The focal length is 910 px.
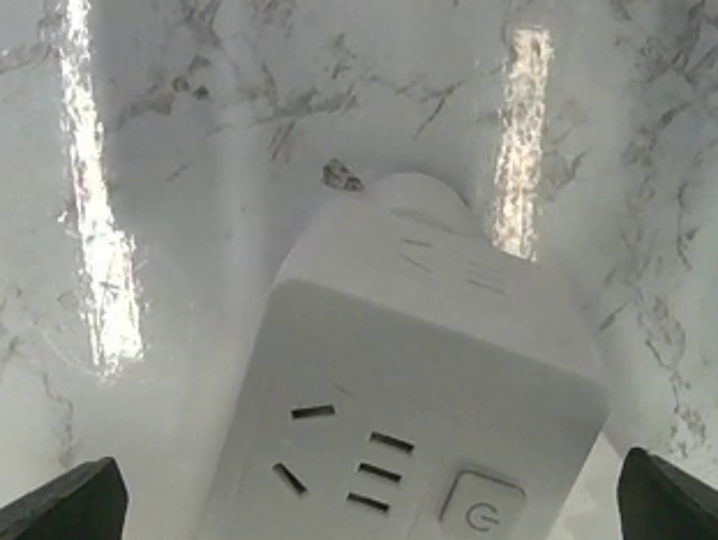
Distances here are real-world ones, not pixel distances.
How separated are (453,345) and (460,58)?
9.8cm

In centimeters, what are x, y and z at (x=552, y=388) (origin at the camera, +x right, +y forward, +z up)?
(3.1, 14.5, -1.9)

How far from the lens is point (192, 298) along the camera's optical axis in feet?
0.765

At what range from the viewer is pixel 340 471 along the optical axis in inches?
5.97

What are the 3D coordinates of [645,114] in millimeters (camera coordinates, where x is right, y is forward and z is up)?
(72, 230, 39)

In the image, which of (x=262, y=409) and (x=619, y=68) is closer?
(x=262, y=409)

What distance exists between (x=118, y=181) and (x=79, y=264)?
0.024 meters

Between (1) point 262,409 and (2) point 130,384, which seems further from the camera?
(2) point 130,384

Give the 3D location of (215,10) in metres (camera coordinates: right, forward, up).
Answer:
(-0.032, 0.210, 0.058)

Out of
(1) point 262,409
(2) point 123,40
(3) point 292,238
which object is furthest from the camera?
(3) point 292,238

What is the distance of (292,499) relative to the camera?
0.505ft

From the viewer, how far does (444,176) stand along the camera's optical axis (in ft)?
0.755

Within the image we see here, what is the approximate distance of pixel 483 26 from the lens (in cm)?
21.8

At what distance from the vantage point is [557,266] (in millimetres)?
242

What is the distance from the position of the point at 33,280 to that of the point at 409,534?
123 millimetres

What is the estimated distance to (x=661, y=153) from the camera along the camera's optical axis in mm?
235

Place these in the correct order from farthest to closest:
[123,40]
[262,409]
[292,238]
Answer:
1. [292,238]
2. [123,40]
3. [262,409]

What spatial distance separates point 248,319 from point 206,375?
0.064 ft

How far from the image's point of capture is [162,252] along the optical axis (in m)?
0.228

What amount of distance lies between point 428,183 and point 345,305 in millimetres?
93

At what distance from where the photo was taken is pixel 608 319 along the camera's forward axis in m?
0.249

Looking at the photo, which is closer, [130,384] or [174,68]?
[174,68]
